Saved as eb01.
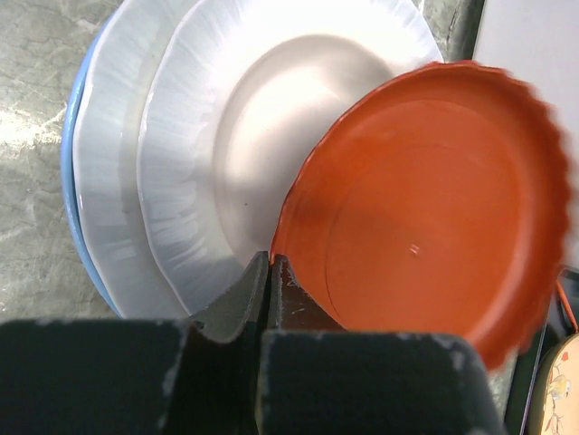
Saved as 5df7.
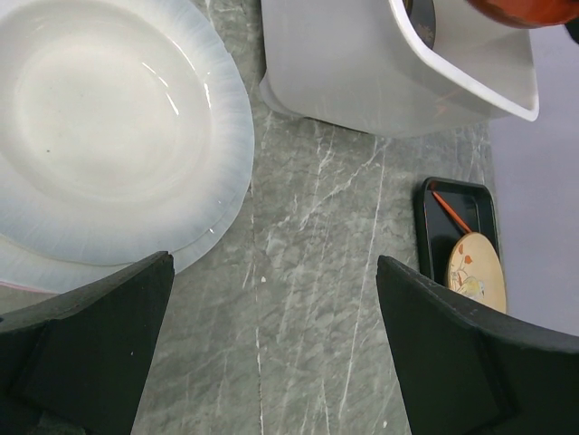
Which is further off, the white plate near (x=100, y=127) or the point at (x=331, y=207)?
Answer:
point at (x=331, y=207)
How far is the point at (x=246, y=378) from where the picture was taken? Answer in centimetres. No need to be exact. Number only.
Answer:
30
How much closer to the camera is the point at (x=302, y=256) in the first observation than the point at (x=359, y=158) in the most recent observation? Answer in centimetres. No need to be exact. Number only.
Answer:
28
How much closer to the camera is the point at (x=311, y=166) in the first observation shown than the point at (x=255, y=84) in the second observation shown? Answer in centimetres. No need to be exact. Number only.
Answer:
20
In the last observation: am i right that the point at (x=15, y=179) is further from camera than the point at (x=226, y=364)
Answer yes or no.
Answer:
No.
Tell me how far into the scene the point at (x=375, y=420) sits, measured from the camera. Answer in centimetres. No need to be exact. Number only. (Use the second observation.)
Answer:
40
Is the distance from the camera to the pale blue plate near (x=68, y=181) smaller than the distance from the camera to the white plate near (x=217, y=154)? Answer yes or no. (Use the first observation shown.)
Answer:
Yes.
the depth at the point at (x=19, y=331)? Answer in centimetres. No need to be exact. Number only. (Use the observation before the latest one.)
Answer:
3
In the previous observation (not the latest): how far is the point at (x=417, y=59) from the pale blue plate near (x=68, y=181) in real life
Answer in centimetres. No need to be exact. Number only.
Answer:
17
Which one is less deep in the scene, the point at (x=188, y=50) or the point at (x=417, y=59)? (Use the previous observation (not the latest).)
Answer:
point at (x=188, y=50)
